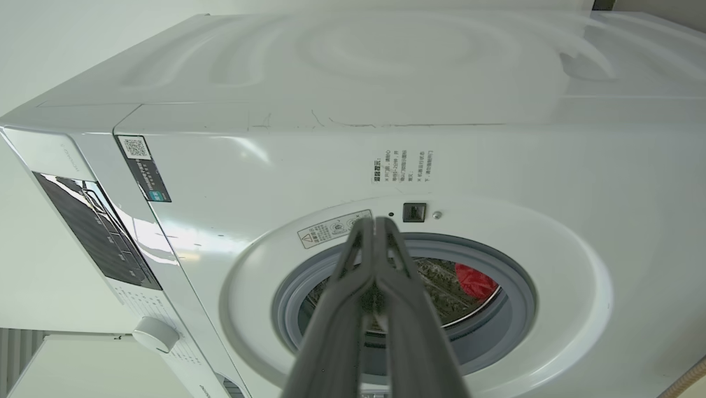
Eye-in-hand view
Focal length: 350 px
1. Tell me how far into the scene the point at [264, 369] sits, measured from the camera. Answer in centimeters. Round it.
Maybe 53 centimeters.
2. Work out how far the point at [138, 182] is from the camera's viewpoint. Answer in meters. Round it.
Close to 0.31 meters.
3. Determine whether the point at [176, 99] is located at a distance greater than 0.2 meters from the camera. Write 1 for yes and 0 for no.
1
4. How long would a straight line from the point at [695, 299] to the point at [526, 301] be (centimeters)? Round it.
About 20 centimeters, straight-line.
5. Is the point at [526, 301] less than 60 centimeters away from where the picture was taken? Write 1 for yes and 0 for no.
1
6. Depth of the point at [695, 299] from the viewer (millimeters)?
Close to 377 millimeters.
